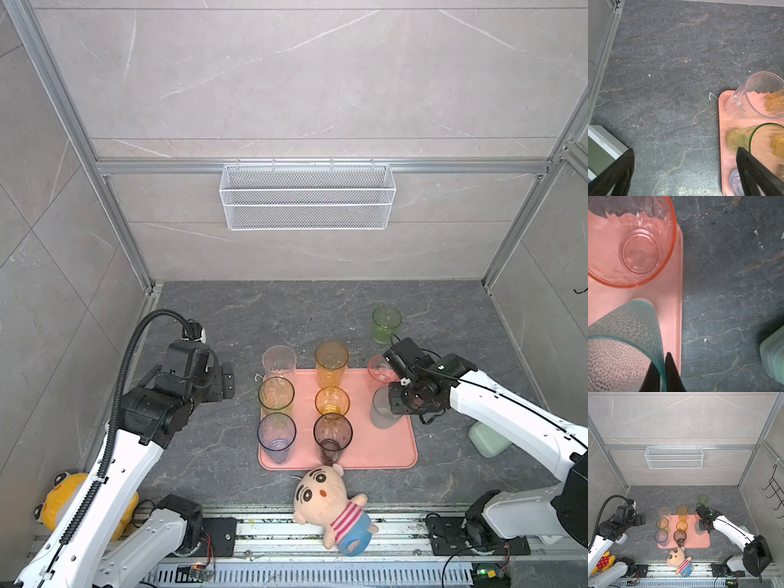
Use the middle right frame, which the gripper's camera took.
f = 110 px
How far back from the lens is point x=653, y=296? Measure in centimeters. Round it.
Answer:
17
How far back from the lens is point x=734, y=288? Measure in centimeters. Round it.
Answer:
21
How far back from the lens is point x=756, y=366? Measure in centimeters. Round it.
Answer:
24
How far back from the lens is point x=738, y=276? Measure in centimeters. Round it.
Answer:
21
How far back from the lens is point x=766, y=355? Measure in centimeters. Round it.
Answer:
20
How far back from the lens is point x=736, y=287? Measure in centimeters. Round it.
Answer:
21
